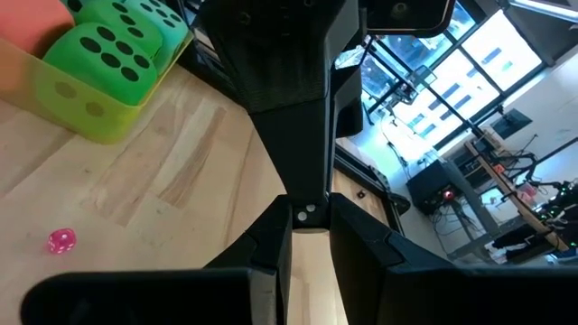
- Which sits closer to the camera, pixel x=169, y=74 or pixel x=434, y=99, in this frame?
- Pixel x=169, y=74.
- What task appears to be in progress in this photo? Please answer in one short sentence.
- A robotic gripper appears to be sorting or picking up dice on a table.
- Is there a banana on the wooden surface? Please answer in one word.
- No
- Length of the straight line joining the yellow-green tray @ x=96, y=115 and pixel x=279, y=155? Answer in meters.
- Approx. 0.26 meters.
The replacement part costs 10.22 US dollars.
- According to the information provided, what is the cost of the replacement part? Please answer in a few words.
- 10.22 US dollars
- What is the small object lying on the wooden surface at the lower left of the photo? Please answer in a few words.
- A small pink die
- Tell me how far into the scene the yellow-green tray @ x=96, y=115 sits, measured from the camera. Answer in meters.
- Approx. 0.28 meters.
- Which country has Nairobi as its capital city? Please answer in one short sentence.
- Nairobi is the capital city of Kenya.
